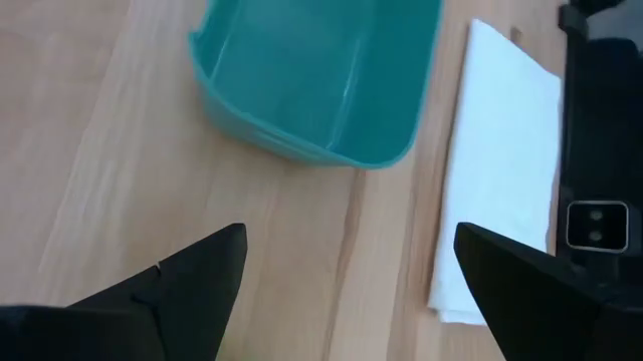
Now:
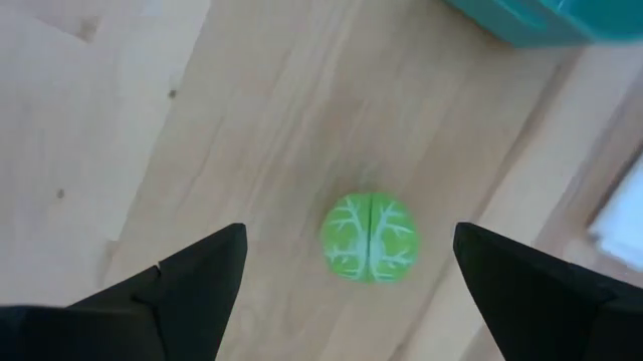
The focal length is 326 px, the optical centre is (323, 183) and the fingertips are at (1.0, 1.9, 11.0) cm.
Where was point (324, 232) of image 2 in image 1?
out of view
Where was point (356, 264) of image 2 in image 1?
out of view
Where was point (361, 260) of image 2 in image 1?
out of view
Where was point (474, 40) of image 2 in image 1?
[275, 165]
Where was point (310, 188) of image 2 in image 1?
out of view
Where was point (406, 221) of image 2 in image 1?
out of view
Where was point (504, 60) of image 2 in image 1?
[308, 178]
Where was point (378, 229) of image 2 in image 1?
out of view
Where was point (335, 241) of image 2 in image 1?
out of view
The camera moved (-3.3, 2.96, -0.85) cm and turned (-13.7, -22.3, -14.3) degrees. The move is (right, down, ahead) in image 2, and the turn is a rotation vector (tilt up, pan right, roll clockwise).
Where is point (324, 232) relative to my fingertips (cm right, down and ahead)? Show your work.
Match in image 1: out of view, so can't triangulate
Depth ≈ 16.9 cm
Right of the camera = (x - centre x) × depth / focal length = (324 - 323) × 16.9 / 326 = 0.1 cm
Down from the camera = (y - centre y) × depth / focal length = (232 - 183) × 16.9 / 326 = 2.5 cm
Offset = (right, down, depth) - fingertips = (0.1, 2.5, 16.9) - (1.0, 1.9, 11.0) = (-0.9, 0.6, 5.9) cm
If I closed now, would that point be between the fingertips? no
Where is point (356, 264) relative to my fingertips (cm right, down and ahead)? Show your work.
Match in image 1: out of view, so can't triangulate
Depth ≈ 15.7 cm
Right of the camera = (x - centre x) × depth / focal length = (356 - 323) × 15.7 / 326 = 1.6 cm
Down from the camera = (y - centre y) × depth / focal length = (264 - 183) × 15.7 / 326 = 3.9 cm
Offset = (right, down, depth) - fingertips = (1.6, 3.9, 15.7) - (1.0, 1.9, 11.0) = (0.6, 2.0, 4.7) cm
If I closed now, would that point be between the fingertips? no
